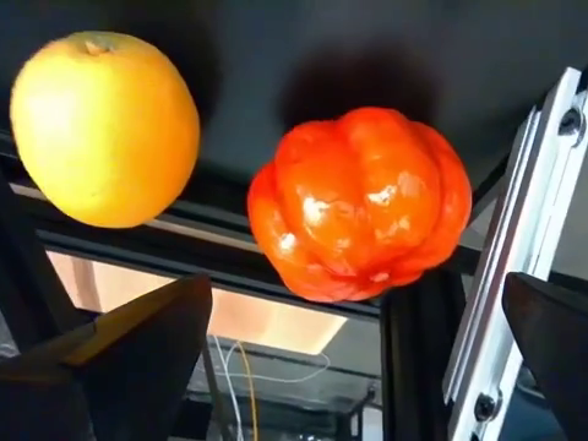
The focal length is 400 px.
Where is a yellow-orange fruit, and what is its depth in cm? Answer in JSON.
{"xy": [107, 128], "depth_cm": 12.3}
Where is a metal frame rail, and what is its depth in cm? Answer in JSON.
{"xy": [520, 246], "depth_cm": 14.3}
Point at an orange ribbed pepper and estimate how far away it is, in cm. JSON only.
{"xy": [360, 202], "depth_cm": 12.7}
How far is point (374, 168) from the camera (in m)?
0.127
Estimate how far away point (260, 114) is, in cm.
17.6
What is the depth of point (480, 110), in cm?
16.8
